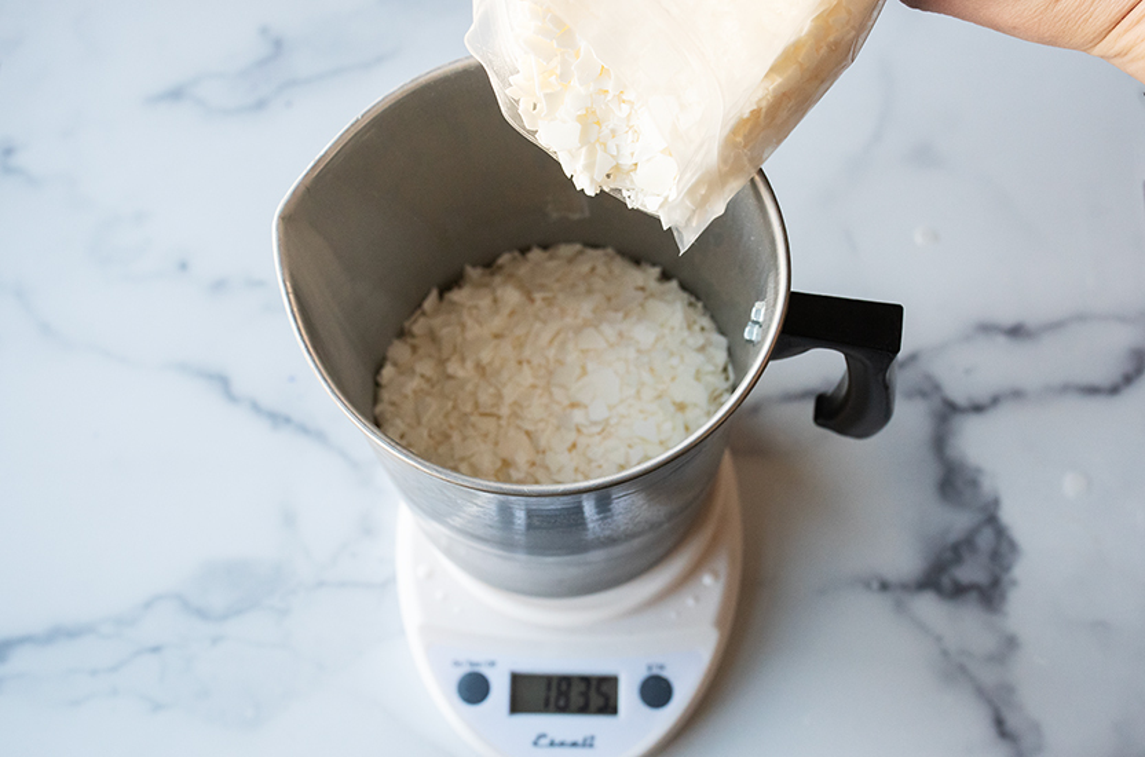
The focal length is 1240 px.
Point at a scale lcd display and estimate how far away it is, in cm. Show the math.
Pixel: (563, 694)
Endpoints: (509, 692), (615, 694)
Apparent span = sqrt((615 - 509)^2 + (694 - 692)^2) = 106 px
Actual span ≈ 4.0 cm
Distance from the camera = focal length * actual span / apparent span = 1240 * 4.0 / 106 = 46.8 cm
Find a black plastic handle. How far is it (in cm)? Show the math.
Pixel: (860, 354)
Endpoints: (822, 295), (878, 430)
Apparent span = sqrt((878 - 822)^2 + (430 - 295)^2) = 146 px
Actual span ≈ 4.8 cm
Distance from the camera = focal length * actual span / apparent span = 1240 * 4.8 / 146 = 40.8 cm
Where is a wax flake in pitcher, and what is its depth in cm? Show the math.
Pixel: (553, 368)
Endpoints: (380, 390), (727, 346)
Apparent span = sqrt((727 - 380)^2 + (390 - 346)^2) = 350 px
Actual span ≈ 13.9 cm
Distance from the camera = focal length * actual span / apparent span = 1240 * 13.9 / 350 = 49.2 cm
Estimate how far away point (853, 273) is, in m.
0.55
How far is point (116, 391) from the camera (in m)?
0.54
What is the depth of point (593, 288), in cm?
51.7
